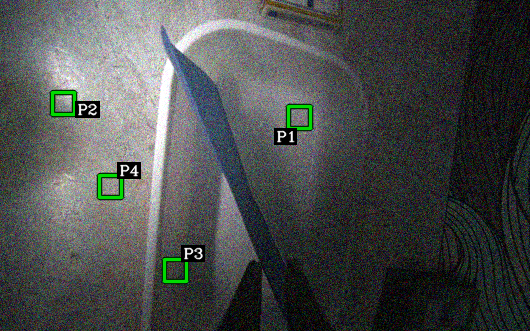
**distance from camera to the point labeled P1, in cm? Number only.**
21.1

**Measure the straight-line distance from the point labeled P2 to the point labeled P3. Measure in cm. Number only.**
16.3

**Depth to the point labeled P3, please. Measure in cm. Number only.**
18.6

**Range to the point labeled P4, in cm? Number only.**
16.0

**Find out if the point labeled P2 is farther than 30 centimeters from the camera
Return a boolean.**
false

